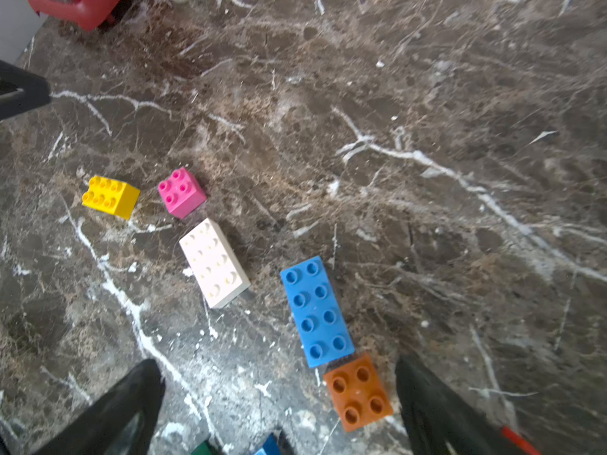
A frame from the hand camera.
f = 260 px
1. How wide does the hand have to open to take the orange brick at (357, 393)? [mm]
To grasp the orange brick at (357, 393), the gripper must open about 33 mm.
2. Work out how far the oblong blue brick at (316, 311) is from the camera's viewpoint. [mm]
In camera coordinates, the oblong blue brick at (316, 311) has a depth of 177 mm.
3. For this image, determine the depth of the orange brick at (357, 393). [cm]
The orange brick at (357, 393) has a depth from the camera of 15.7 cm.
